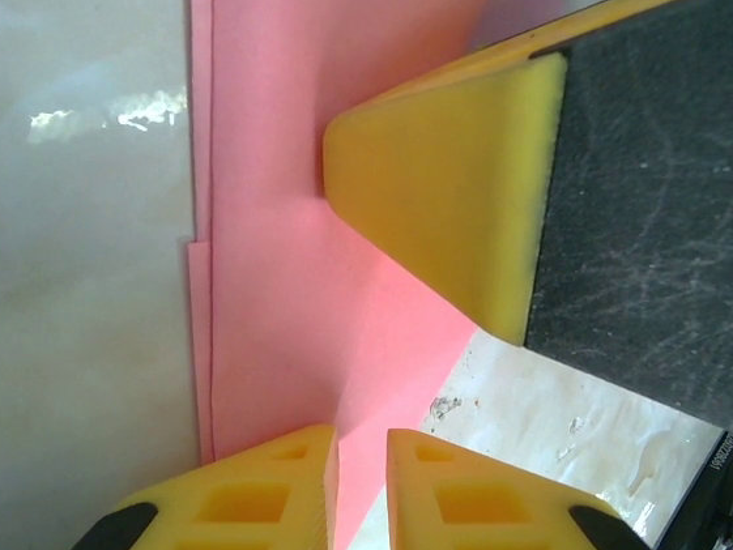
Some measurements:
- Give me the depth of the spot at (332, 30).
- 8.1 cm
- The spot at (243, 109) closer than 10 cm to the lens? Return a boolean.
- True
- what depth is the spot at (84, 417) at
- 6.8 cm
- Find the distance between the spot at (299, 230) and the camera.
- 8.5 cm
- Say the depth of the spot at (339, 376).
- 9.8 cm
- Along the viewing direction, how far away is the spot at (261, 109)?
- 7.6 cm
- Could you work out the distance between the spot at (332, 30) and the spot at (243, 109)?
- 2.1 cm
